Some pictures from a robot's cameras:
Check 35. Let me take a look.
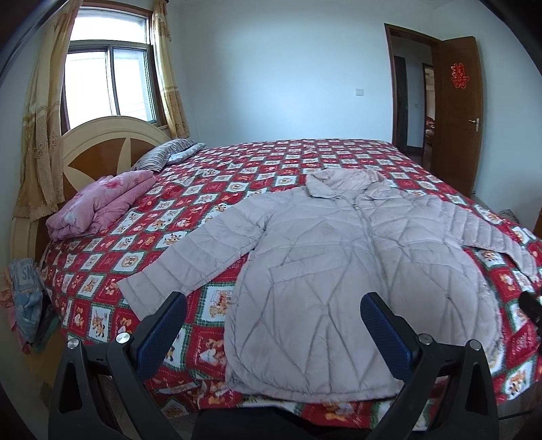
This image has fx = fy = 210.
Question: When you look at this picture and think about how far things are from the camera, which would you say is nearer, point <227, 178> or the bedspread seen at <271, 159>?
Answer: point <227, 178>

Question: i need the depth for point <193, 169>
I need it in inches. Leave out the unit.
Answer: 44.2

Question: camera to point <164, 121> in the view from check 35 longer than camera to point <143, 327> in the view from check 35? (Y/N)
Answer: Y

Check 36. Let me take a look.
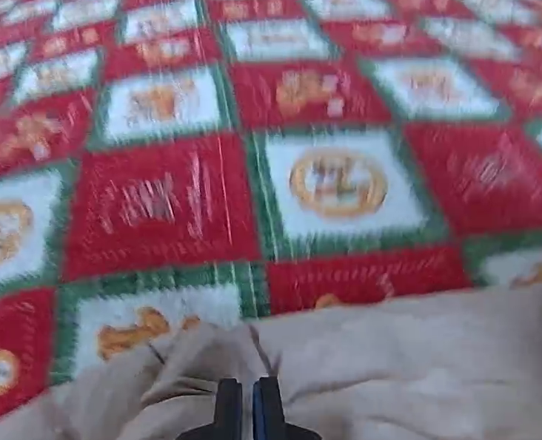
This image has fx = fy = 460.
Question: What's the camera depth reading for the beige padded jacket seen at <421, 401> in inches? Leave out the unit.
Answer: 4.8

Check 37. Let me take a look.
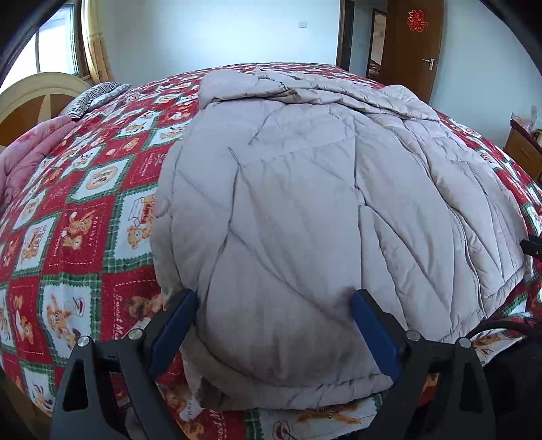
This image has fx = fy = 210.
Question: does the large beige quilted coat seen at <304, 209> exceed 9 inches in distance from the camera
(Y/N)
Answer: N

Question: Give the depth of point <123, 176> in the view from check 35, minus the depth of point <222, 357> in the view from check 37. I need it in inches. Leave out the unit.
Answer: 27.6

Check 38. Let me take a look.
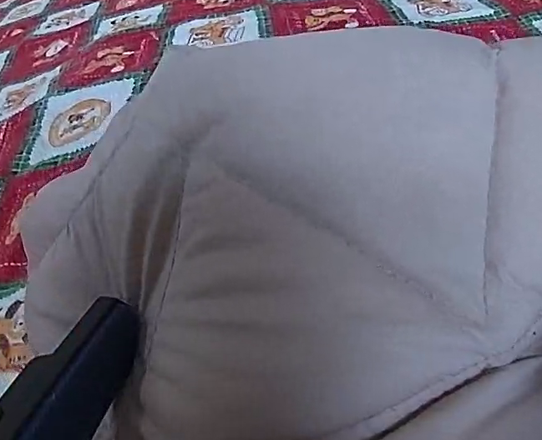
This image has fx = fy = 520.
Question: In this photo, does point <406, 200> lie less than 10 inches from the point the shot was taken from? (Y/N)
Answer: Y

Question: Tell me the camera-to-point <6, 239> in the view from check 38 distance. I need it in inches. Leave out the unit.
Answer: 11.1

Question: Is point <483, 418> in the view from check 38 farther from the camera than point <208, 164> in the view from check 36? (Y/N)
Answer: N

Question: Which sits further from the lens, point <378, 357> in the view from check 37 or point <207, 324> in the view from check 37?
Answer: point <207, 324> in the view from check 37

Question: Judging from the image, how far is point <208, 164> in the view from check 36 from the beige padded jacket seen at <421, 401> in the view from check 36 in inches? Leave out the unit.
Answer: 6.9

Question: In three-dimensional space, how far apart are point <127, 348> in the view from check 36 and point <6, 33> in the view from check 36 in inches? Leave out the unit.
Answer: 20.0

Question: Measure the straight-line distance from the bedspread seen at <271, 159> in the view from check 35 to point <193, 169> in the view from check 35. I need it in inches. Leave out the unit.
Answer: 18.2

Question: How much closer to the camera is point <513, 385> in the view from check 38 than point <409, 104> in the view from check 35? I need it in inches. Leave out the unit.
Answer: 111.8

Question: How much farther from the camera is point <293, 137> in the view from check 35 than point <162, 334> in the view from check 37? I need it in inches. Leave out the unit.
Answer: 88.3

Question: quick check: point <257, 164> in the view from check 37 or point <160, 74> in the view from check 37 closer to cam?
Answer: point <257, 164> in the view from check 37

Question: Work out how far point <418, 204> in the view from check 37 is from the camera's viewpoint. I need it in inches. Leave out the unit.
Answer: 5.7

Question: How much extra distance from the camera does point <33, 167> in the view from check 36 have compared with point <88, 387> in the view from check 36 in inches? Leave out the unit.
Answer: 4.5

